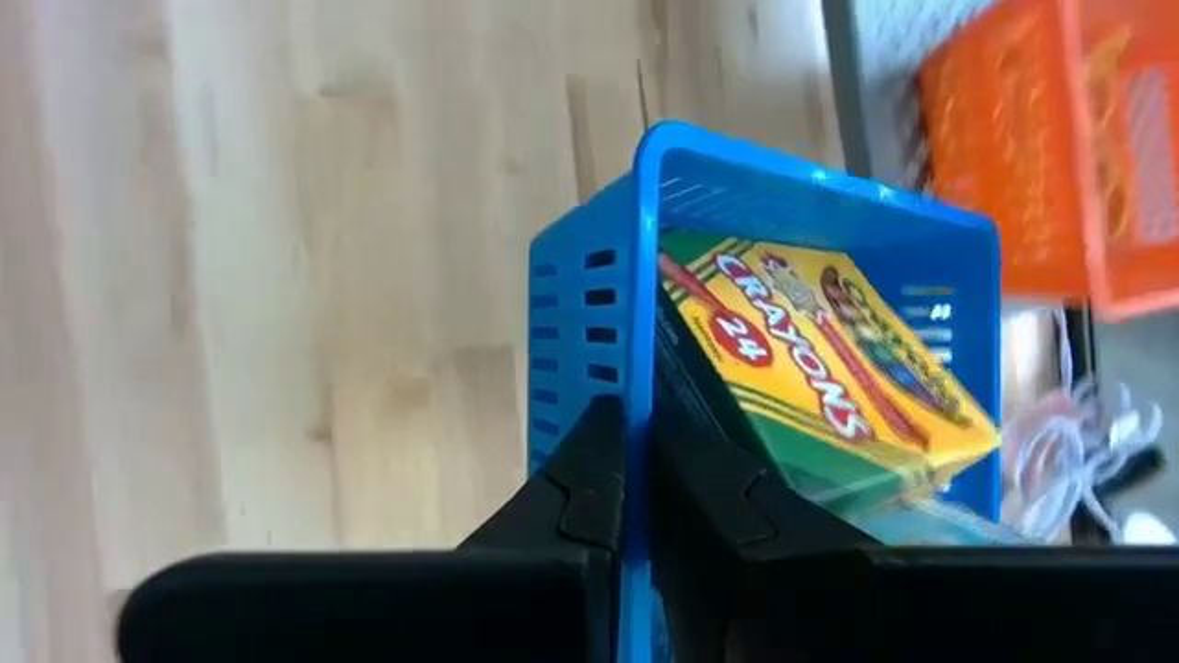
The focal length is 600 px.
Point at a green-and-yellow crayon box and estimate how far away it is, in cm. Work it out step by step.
Position in the image: (824, 387)
Endpoints: (679, 230), (912, 495)
Size in the image = √((912 − 679)² + (495 − 230)²) = 353 px
True size ≈ 7.9 cm
Depth = focal length × true size / size in the image = 600 × 7.9 / 353 = 13.4 cm
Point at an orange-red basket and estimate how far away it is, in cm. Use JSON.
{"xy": [1050, 81], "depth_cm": 17.5}
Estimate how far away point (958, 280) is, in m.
0.177
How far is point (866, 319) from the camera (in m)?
0.160
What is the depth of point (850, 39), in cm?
21.5
